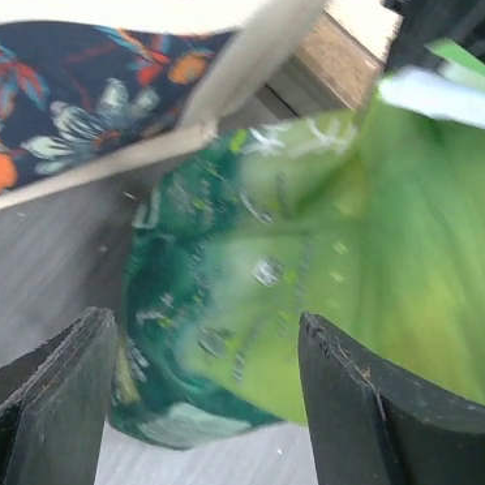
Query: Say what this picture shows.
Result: A gripper's two dark jaws are open in front of a green patterned item that looks like fabric or a soft bag, with a dark floral item nearby.
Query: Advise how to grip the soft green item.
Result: Pinch a fold gently.
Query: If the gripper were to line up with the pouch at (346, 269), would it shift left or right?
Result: right
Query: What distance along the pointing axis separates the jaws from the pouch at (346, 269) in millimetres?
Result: 53 mm from the fingertips.
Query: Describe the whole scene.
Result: A soft green item with small markings, darker along one side, lies on or hangs over a grey surface. Beside it is a dark blue item with a floral print and a pale border. Two dark gripper jaws come in from the bottom of the view.
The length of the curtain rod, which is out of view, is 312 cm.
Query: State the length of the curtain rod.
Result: 312 cm
